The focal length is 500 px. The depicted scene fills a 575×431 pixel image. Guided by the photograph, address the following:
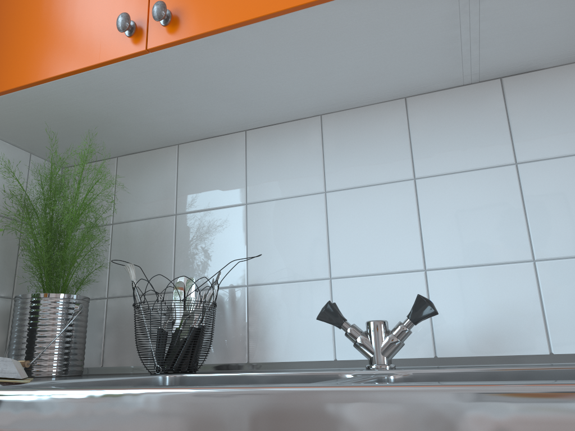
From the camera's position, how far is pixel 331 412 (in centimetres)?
30

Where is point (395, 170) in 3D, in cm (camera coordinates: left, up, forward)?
(-25, 8, 103)

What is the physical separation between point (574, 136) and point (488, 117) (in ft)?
0.50

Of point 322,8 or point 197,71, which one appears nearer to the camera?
point 322,8

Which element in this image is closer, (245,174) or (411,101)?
(411,101)

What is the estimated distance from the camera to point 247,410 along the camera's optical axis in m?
0.32

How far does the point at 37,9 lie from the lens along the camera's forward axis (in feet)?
3.37

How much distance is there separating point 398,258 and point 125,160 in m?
0.75

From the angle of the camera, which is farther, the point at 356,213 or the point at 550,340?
the point at 356,213

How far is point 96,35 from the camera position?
3.07 feet

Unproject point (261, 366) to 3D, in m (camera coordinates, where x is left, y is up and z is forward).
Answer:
(0.02, -0.32, 1.01)

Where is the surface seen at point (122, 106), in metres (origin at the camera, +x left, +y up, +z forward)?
(0.32, 0.22, 1.07)

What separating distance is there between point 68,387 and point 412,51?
79 centimetres

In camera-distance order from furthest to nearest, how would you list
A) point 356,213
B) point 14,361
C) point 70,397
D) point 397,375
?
point 356,213, point 397,375, point 14,361, point 70,397

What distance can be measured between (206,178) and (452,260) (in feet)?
1.92

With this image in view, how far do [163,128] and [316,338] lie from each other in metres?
0.59

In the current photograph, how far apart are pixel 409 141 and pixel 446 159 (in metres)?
0.08

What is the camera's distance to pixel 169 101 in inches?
41.4

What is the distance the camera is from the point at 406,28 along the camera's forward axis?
84 cm

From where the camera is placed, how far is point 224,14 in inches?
32.8

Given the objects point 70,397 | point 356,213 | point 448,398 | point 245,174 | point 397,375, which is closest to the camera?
point 448,398

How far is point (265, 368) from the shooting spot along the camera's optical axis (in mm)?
1006

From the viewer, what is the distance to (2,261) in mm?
1159
